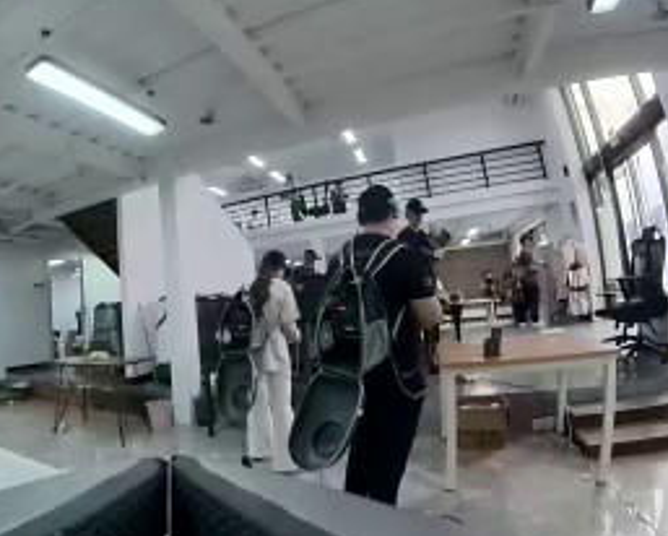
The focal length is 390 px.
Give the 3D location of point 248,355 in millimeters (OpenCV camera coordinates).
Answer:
(-575, 617, 2713)

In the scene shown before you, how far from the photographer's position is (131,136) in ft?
11.874

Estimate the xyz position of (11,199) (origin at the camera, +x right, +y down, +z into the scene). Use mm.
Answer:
(-4313, -1006, 4101)

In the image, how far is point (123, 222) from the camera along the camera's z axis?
4.608 m

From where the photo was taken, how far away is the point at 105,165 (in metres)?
3.695

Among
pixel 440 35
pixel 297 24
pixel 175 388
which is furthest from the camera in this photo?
pixel 175 388

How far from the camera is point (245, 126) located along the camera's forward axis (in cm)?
399.5

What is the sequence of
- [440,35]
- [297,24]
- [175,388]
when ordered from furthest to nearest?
[175,388] → [440,35] → [297,24]

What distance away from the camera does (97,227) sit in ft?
16.269

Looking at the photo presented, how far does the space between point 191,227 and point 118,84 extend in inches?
85.35

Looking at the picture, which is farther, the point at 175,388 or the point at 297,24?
the point at 175,388

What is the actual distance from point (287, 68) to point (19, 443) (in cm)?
434.3

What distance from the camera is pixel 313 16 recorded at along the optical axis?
2548mm

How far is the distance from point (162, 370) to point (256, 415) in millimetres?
2294

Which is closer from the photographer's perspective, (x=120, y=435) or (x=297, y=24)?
(x=297, y=24)

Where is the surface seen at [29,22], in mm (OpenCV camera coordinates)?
(-1736, -1607, 1694)

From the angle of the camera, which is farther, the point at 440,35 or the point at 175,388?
the point at 175,388

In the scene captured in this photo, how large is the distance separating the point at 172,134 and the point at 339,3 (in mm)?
2225

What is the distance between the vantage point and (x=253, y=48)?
102.95 inches

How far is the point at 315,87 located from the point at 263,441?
307.7 cm

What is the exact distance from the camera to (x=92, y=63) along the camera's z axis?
2.319 m

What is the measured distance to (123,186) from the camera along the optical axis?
4390 mm

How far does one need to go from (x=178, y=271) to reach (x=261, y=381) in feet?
6.423
